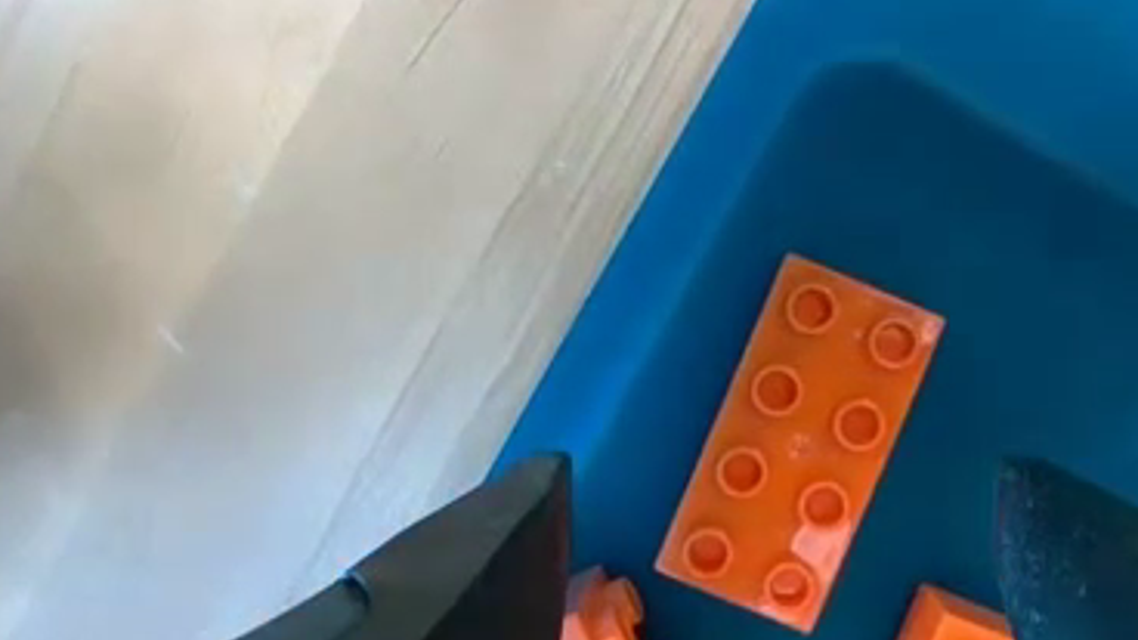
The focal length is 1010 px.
Query: Which side of the long orange block at <802, 437> do I nudge, left or right, so it ends up closer to the middle of the image?
Result: right
Query: To get the long orange block at <802, 437> out of the picture by the shortest sideways route, do I slide it right or left?
Result: right
